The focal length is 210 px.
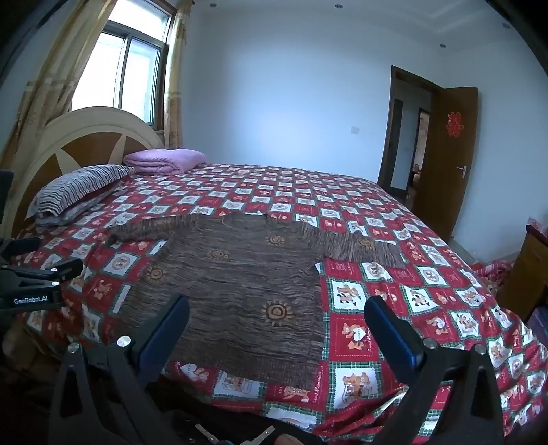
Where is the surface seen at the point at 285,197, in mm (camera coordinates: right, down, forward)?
(43, -168, 929)

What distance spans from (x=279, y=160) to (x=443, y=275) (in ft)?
7.394

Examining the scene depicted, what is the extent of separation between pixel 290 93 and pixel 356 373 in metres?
2.591

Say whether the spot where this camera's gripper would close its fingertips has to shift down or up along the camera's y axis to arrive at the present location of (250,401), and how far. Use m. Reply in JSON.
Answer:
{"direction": "down", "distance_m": 0.214}

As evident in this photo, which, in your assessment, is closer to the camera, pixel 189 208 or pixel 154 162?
pixel 189 208

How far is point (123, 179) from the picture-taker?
1105 millimetres

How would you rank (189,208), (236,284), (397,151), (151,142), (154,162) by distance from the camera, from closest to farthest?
(236,284)
(189,208)
(154,162)
(151,142)
(397,151)

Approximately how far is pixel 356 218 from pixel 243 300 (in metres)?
0.586

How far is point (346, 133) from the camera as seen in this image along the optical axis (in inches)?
88.42

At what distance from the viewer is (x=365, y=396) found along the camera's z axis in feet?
0.781

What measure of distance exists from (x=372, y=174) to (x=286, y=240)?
93.85 inches

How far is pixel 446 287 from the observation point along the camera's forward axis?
41.3cm

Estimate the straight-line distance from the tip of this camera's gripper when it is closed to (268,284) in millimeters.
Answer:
293

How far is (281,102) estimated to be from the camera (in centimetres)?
210.3

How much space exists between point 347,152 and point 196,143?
73.66 inches

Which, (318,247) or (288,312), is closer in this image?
(288,312)

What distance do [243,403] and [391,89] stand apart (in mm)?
3100

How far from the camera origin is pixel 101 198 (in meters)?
0.758

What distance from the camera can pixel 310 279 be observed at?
436 millimetres

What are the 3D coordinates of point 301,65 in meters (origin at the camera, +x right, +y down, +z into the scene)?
(0.302, -2.003, 1.868)

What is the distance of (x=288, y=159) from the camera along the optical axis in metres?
2.415

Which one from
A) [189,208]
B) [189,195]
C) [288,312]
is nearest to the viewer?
[288,312]

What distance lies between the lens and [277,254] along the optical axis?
512 millimetres

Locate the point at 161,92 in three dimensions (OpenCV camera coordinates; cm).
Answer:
(-116.1, -144.5, 152.4)

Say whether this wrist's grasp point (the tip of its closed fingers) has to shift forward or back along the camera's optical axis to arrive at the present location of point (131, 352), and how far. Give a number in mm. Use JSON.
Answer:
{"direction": "back", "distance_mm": 71}

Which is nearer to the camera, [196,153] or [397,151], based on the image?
[196,153]

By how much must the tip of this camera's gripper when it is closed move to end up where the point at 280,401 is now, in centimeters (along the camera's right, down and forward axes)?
(0.6, 21.3, 11.4)
